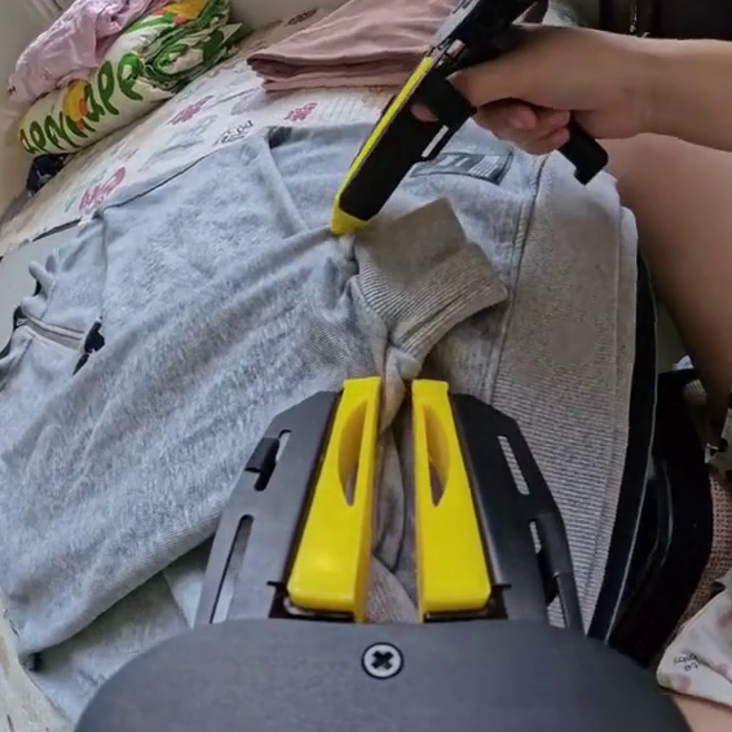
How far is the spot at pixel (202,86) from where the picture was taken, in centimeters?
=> Maybe 90.3 cm.
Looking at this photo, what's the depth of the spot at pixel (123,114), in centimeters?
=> Somewhere near 97.2 cm.
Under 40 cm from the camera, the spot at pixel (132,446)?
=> Yes.
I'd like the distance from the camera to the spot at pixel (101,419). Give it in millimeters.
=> 255 mm from the camera.
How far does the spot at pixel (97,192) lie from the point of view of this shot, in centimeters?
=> 69.3 cm or so.
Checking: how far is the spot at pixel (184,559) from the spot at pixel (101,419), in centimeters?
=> Somewhere around 13.8 cm.
